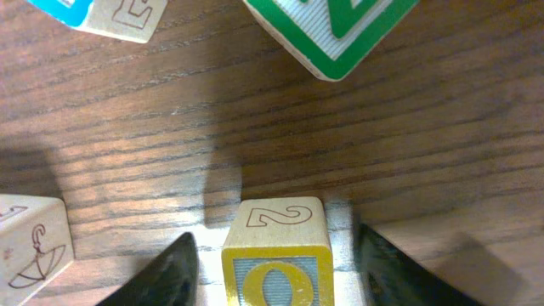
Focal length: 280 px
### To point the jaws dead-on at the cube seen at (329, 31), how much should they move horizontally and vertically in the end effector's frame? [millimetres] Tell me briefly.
Correction is 13 millimeters to the right and 70 millimeters up.

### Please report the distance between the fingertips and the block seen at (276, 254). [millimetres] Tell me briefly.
It measures 24 millimeters.

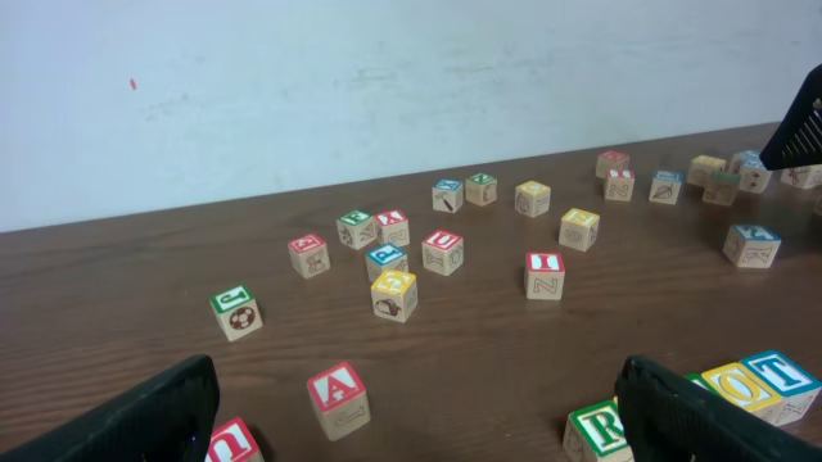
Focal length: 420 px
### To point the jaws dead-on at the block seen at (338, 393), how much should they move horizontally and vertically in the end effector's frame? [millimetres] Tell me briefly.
Correction is 47 millimeters to the left and 133 millimeters down.

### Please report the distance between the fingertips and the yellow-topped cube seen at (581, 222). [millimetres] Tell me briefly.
It measures 365 millimeters.

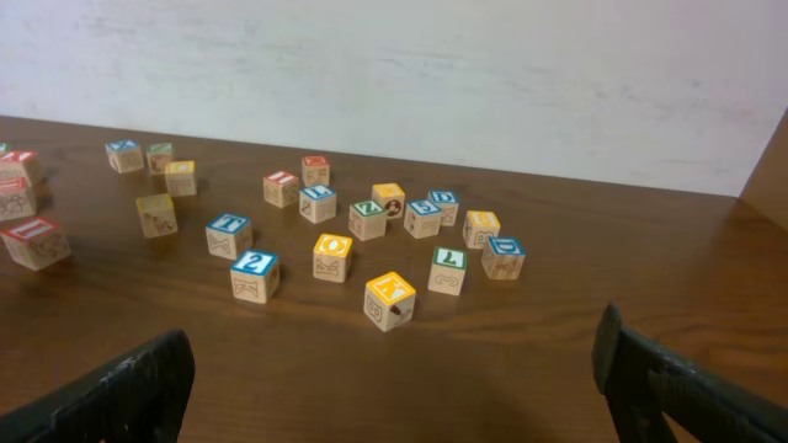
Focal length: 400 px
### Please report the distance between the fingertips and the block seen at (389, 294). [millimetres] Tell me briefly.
It measures 218 millimeters.

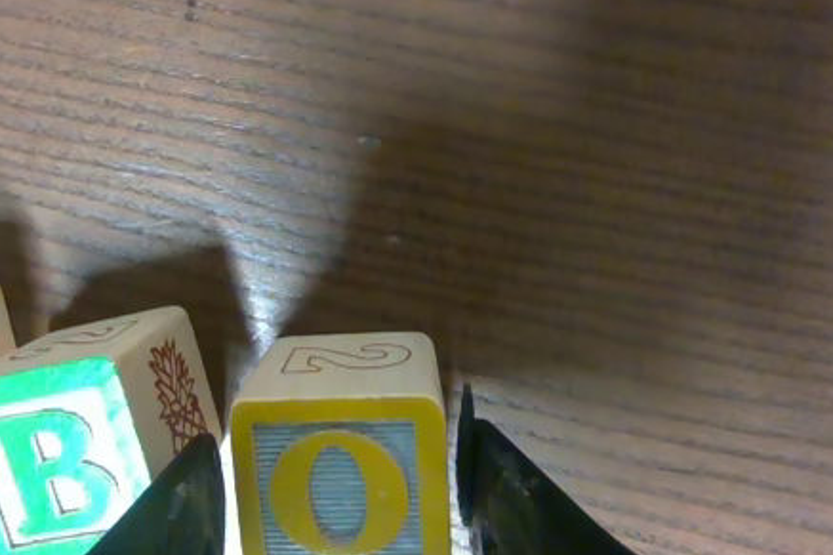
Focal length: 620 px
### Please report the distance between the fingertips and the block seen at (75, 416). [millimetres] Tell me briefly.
It measures 39 millimeters.

